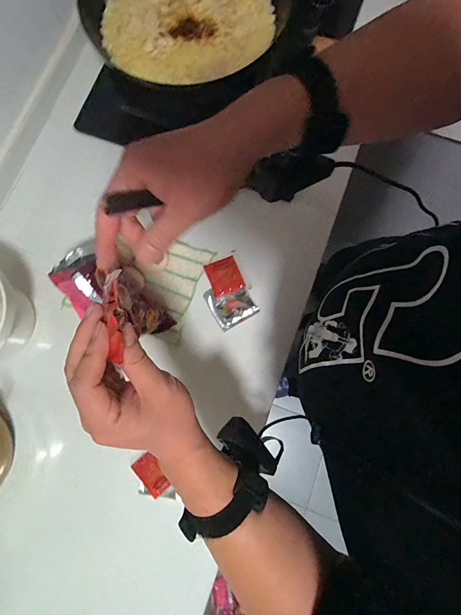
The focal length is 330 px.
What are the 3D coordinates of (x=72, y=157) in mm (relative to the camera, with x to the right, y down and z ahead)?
(-307, -291, 650)

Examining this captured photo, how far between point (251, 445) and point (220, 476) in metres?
0.065

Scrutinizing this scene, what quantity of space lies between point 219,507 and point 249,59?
2.034 feet

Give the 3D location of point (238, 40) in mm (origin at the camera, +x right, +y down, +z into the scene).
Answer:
(14, -428, 537)

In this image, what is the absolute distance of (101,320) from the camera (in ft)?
0.819

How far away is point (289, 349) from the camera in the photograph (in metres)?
0.569

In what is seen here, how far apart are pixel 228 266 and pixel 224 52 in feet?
1.112

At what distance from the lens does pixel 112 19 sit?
543 mm

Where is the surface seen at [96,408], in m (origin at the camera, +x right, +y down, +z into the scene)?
(-0.094, 0.070, 0.234)

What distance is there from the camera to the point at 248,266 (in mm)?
597

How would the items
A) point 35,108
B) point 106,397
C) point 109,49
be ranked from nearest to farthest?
point 106,397, point 109,49, point 35,108

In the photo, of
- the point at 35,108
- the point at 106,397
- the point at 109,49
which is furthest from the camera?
the point at 35,108

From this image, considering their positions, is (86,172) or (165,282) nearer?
(165,282)

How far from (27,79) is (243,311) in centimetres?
57.6

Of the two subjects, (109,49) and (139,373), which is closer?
(139,373)

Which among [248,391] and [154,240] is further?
[248,391]

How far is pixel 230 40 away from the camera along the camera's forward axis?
53.9cm

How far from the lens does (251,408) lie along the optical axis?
541mm

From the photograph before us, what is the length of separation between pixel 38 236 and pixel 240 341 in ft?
1.434

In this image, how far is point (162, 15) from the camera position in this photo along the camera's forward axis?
0.551m

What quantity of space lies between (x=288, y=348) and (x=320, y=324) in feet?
0.684

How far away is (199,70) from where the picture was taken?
524 mm

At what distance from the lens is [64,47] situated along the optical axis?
56.7 cm
